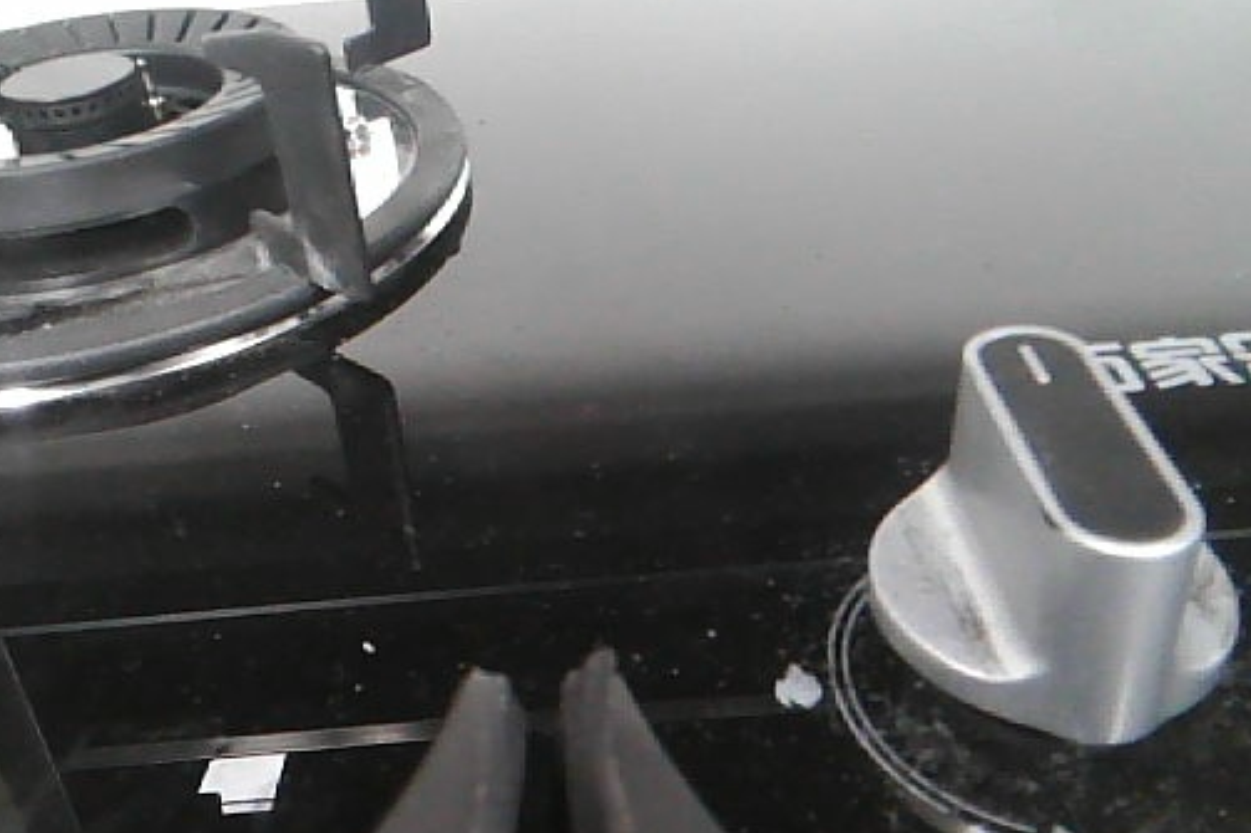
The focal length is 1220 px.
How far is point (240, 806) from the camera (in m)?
0.16
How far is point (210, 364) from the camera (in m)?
0.26
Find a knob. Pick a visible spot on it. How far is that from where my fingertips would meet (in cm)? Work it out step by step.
Where the fingertips would meet: pixel (536, 763), depth ≈ 11.6 cm
Knob: pixel (1053, 543), depth ≈ 12.8 cm
Ahead = object depth − fingertip depth = 12.8 − 11.6 = 1.2 cm
Right of the fingertips ≈ 5.4 cm
Down from the fingertips ≈ -2.0 cm
Total distance = √(ahead² + right² + down²) = √(1.2² + 5.4² + (-2.0)²) = 5.9 cm
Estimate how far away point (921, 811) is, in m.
0.14
